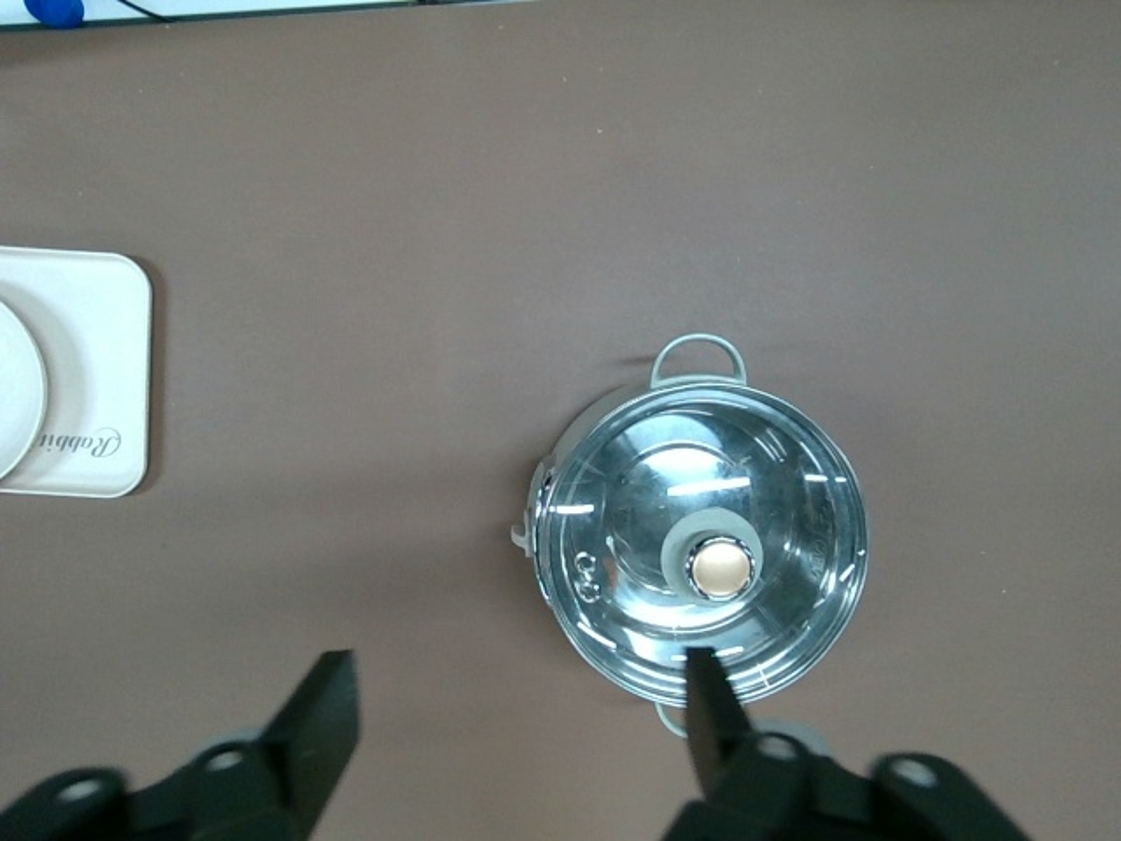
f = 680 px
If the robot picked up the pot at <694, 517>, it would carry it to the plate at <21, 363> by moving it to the left in the frame.
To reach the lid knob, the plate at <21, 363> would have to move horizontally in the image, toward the right.
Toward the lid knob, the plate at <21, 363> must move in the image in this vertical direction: down.
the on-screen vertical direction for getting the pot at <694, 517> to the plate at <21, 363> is up
